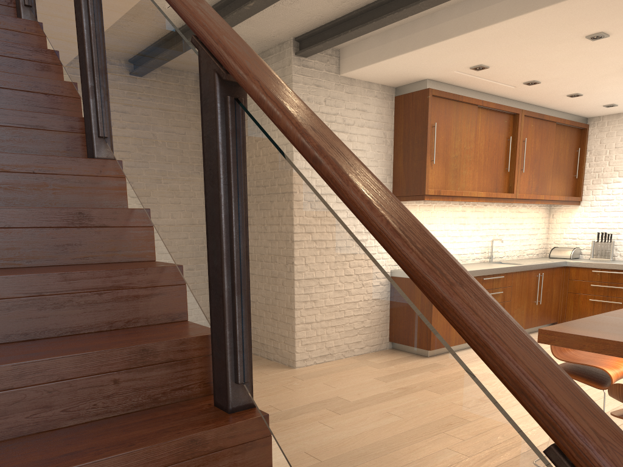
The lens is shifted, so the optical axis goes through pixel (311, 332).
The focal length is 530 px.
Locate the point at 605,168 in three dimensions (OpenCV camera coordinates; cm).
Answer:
(394, -221, 713)

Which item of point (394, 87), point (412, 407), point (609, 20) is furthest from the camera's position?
point (394, 87)

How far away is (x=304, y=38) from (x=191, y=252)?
3830 millimetres

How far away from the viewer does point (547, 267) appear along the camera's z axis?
6786 millimetres

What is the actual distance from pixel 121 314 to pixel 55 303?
7.7 inches

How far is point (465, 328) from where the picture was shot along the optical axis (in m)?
0.80

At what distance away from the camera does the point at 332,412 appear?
3.80ft

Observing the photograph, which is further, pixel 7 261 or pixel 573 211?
pixel 573 211

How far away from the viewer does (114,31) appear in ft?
6.07

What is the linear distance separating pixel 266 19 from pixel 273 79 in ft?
12.0

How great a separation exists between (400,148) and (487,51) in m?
1.34

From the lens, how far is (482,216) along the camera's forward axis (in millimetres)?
6793

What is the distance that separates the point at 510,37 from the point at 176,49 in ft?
11.4

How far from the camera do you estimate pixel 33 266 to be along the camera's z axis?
172 centimetres

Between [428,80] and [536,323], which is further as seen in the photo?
[536,323]

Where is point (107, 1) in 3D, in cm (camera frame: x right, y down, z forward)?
(-72, -116, 186)

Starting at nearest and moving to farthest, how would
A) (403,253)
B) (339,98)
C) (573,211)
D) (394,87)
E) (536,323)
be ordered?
(403,253)
(339,98)
(394,87)
(536,323)
(573,211)

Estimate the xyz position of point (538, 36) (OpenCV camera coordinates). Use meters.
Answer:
(1.73, -2.25, 4.03)

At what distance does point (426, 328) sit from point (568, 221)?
7698mm

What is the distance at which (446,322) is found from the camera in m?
5.70

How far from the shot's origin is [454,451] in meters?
0.91

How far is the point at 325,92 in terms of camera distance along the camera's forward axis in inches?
196

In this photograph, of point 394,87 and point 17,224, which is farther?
point 394,87
